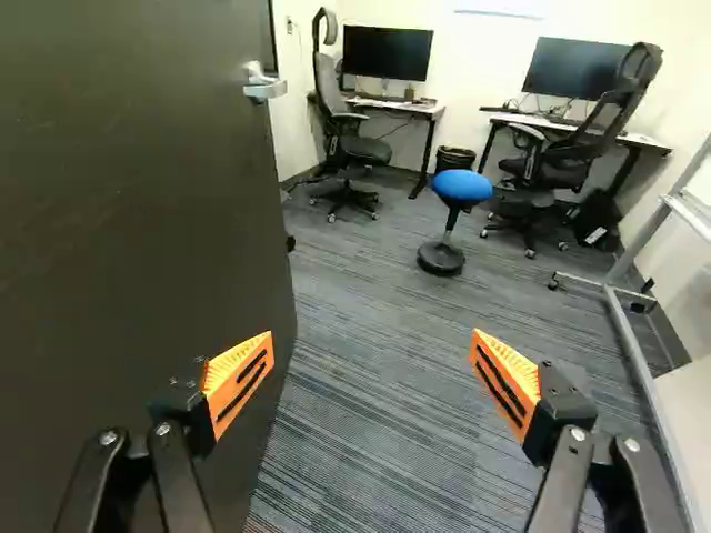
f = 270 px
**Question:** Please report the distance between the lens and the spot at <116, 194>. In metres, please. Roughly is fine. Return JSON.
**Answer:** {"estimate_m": 0.30}

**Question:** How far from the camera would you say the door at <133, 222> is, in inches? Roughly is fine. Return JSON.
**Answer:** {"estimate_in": 13}

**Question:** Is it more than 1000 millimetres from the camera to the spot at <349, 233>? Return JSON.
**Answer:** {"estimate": true}

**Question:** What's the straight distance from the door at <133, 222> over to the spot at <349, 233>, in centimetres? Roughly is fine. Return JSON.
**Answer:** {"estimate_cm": 175}

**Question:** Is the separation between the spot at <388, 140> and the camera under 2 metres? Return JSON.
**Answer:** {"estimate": false}

